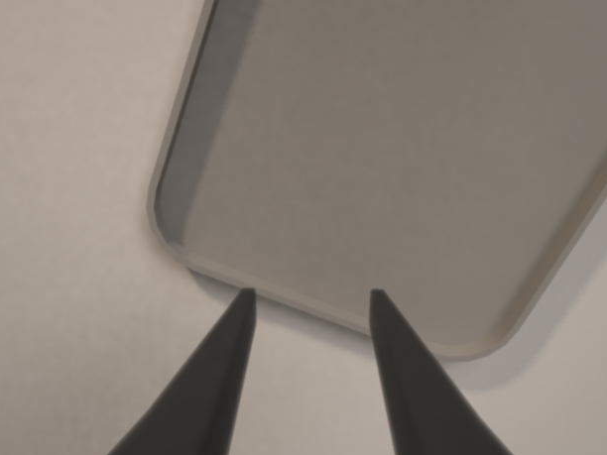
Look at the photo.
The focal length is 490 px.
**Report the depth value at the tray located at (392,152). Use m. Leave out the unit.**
0.215

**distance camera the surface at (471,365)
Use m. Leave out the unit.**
0.256

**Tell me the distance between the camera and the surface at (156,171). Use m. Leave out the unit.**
0.211

